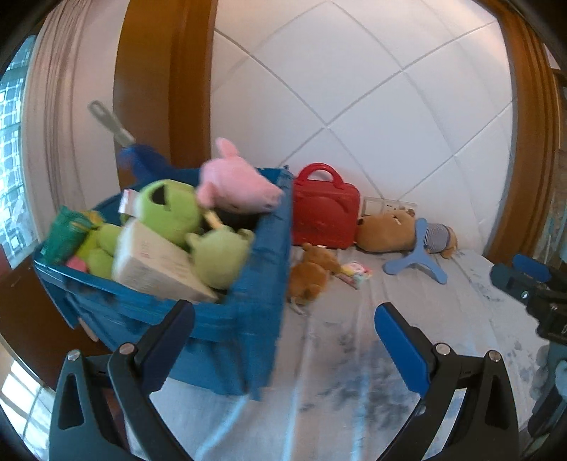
[request] Left or right: which way does the green-bodied pig plush seen at column 219, row 251 travel to reach the small brown bear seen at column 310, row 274 in this shot?
[reply] right
[request] Quick one: in the image, is the small brown bear down or up from the pink plush seen at column 231, row 184?
[reply] down
[request] In this photo, which way must the blue storage bin seen at column 227, row 356 travel vertically to reach the pink plush seen at column 231, row 184: up or down?
[reply] up
